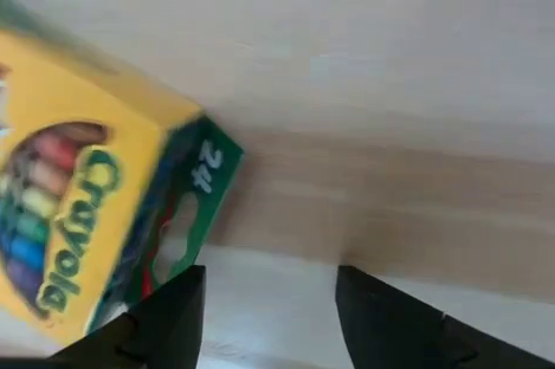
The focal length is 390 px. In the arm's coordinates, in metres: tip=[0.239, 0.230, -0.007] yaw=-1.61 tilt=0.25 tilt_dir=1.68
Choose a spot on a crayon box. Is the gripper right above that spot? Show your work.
Crayon box: pixel (36, 157)
Where the gripper would land: (277, 263)
Gap right in the image ≈ -0.053 m
Gap up in the image ≈ 0.037 m
Image right, in the arm's axes = (cos(yaw), sin(yaw)) = (cos(-1.61), sin(-1.61)) = (-0.039, -0.999)
Image up, in the arm's axes = (-sin(yaw), cos(yaw)) = (0.999, -0.039)
Move = gap right × image right + gap up × image up = -0.053 × (-0.039, -0.999) + 0.037 × (0.999, -0.039) = (0.039, 0.052) m
Target = tip + move = (0.239, 0.230) + (0.039, 0.052) = (0.278, 0.282) m
Length of the move = √(0.039² + 0.052²) = 0.065 m
Lined up (within 0.02 m)? 0.065 ≥ 0.02, so no
